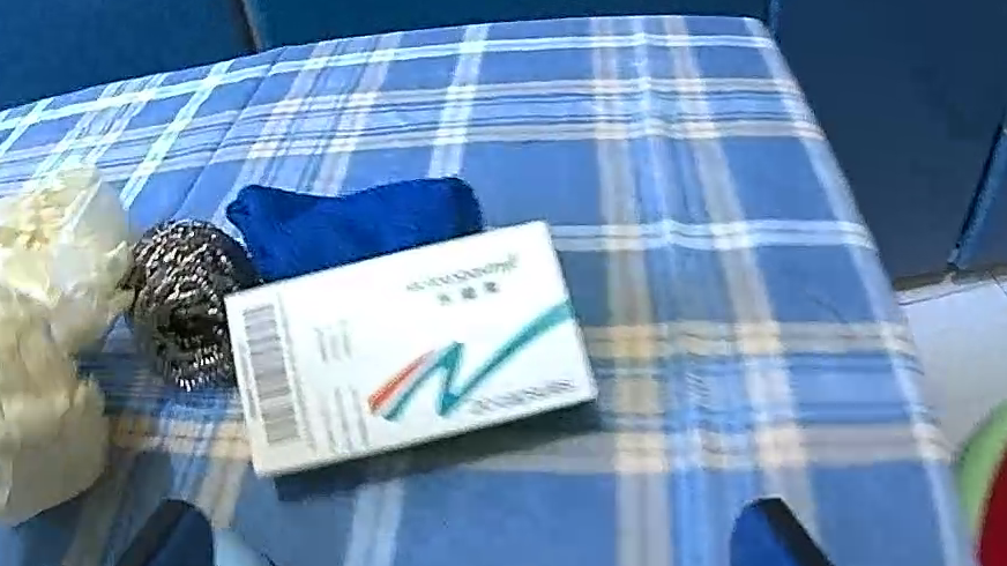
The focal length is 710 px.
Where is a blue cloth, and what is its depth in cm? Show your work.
Location: (290, 233)
Edge pixels: (241, 234), (481, 224)
Span in pixels = √((481 − 241)² + (234 − 224)²) = 240 px
Actual span ≈ 7.4 cm
Distance from the camera = focal length × actual span / span in pixels = 710 × 7.4 / 240 = 21.9 cm
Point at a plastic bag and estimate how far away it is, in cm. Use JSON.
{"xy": [52, 244], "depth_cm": 16.3}
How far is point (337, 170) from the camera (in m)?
0.292
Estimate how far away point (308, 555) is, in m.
0.172
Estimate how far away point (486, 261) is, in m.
0.181
